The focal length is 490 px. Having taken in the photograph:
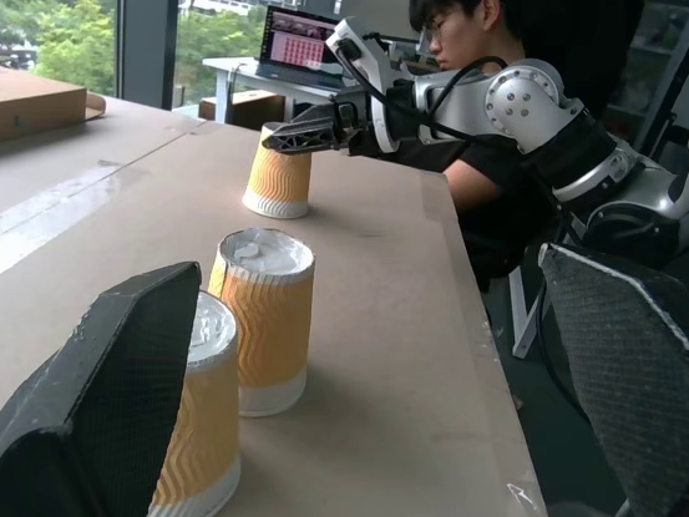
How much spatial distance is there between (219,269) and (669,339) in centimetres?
20.6

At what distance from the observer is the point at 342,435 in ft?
0.872

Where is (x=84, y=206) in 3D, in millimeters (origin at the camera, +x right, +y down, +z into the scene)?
(-228, -46, 423)

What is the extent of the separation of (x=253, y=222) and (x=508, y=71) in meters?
0.252

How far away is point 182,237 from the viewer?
1.348 ft

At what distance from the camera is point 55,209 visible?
40.5 centimetres

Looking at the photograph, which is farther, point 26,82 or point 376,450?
point 26,82

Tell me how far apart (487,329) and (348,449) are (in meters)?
0.174

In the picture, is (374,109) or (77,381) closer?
(77,381)

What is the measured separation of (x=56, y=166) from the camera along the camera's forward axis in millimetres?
482

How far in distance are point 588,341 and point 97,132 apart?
2.100ft

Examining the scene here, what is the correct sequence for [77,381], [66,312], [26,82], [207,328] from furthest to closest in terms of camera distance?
[26,82] > [66,312] > [207,328] > [77,381]

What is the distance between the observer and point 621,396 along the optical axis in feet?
0.245

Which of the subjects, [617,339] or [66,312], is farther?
[66,312]

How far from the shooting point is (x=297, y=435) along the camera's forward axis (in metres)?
0.259

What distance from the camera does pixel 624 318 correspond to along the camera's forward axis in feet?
0.247

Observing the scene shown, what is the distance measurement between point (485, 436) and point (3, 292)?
307 mm

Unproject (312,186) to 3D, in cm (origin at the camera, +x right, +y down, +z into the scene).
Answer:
(-3.9, -8.7, 59.2)

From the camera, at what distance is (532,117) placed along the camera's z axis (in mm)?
377

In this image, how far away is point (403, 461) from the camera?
26.0 cm

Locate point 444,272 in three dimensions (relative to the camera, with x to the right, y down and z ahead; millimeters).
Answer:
(91, 12, 456)

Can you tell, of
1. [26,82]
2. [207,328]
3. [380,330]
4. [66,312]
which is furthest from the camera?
[26,82]

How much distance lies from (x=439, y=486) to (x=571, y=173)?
26.1cm
